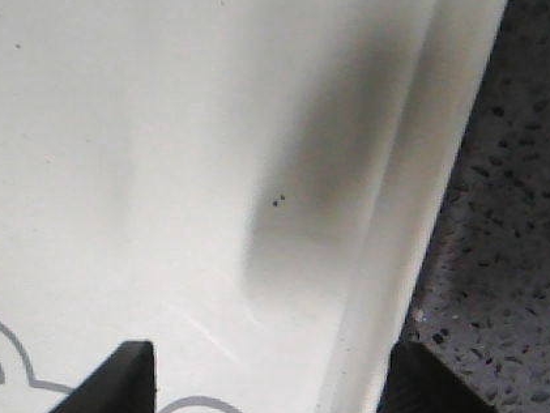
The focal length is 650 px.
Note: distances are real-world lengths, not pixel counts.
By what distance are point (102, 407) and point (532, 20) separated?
0.109 metres

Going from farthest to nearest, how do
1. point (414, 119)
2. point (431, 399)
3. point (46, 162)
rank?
1. point (46, 162)
2. point (414, 119)
3. point (431, 399)

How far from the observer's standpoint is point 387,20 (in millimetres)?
141

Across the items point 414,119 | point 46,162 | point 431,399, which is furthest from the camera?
point 46,162

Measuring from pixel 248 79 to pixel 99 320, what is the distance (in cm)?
7.4

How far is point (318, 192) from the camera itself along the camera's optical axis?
150mm

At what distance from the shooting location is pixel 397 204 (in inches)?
5.77

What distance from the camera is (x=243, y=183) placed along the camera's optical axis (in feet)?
0.503

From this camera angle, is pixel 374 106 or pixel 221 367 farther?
pixel 221 367

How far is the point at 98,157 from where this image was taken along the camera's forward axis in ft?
0.526

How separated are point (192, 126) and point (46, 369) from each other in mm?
79

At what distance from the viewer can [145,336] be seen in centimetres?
16.6

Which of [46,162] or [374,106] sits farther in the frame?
[46,162]

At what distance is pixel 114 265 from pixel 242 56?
6.2 cm

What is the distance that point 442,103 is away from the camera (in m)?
0.139

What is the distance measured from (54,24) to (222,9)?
0.138 ft

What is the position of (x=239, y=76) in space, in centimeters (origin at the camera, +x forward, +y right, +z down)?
(14.9, -0.8, -3.0)

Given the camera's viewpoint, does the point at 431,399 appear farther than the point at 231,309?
No

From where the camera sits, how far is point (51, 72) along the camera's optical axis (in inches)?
6.27

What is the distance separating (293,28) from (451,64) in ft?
0.115

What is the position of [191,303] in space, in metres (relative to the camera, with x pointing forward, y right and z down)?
(0.162, -0.021, 0.024)

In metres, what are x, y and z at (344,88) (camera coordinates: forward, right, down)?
(0.145, 0.015, -0.026)

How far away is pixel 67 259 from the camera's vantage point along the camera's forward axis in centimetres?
16.7
